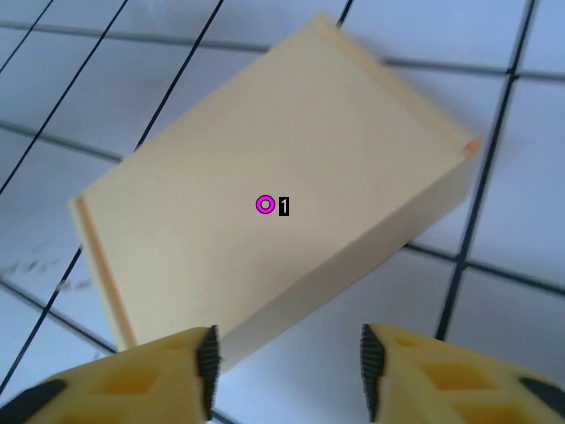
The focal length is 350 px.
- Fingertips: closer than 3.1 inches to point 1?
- Yes.
